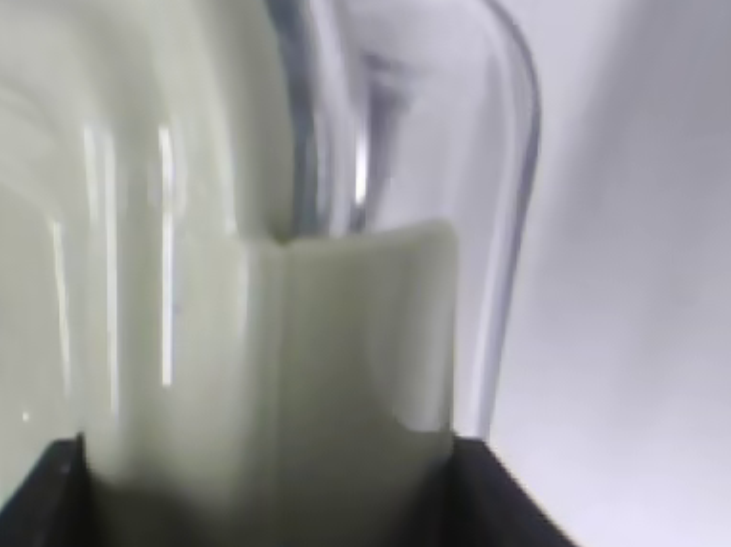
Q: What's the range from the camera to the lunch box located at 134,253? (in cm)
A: 10.0 cm
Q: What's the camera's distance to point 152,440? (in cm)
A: 10.1 cm
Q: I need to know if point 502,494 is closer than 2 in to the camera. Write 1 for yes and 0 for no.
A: 0
